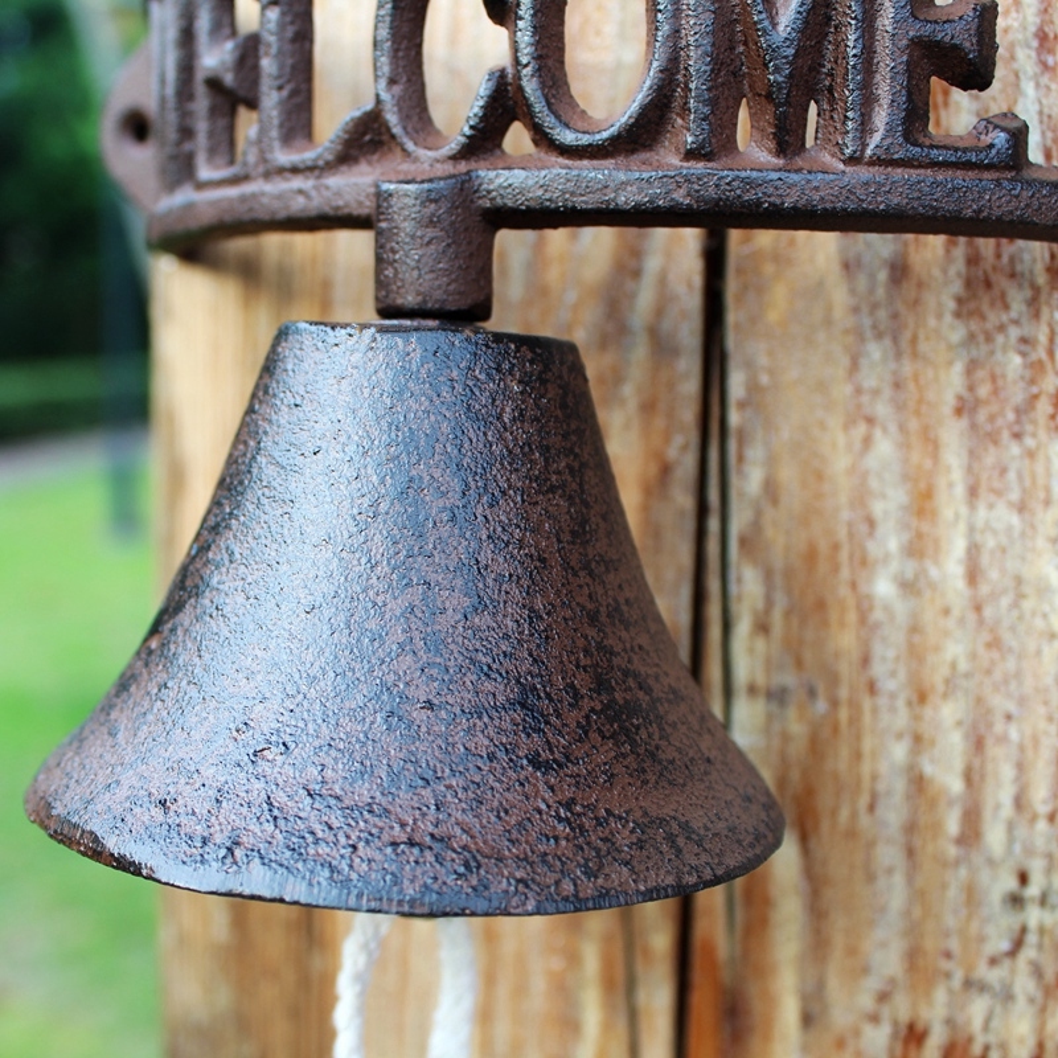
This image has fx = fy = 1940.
the bell mouth rim depth value = 10.1 inches
